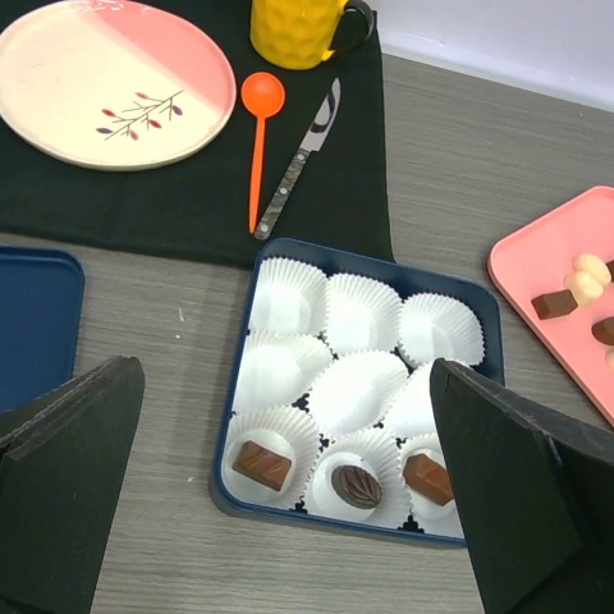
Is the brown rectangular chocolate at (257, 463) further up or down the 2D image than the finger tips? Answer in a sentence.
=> In the 2D image, the brown rectangular chocolate at (257, 463) appears further down.
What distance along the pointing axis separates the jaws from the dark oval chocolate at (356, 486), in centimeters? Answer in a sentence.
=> The along-axis distance from the fingertips to the dark oval chocolate at (356, 486) works out to 4.0 cm.
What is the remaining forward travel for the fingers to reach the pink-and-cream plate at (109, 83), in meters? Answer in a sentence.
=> For the fingertips to be even with the pink-and-cream plate at (109, 83), the arm must advance 0.356 m.
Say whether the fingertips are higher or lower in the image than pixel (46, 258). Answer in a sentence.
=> The fingertips are lower in the image.
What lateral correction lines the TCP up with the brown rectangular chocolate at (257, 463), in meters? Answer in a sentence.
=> To be in line with the brown rectangular chocolate at (257, 463), the fingertips should slide 0.021 m to the left.
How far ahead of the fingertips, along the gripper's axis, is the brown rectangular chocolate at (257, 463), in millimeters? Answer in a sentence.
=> The axial distance from the jaws to the brown rectangular chocolate at (257, 463) is 49 mm.
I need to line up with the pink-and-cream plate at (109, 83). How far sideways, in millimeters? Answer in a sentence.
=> To line the gripper up with the pink-and-cream plate at (109, 83), it needs to move 159 mm to the left.
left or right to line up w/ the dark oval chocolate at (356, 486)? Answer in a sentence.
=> In the photo, the dark oval chocolate at (356, 486) is found to the right of the gripper.
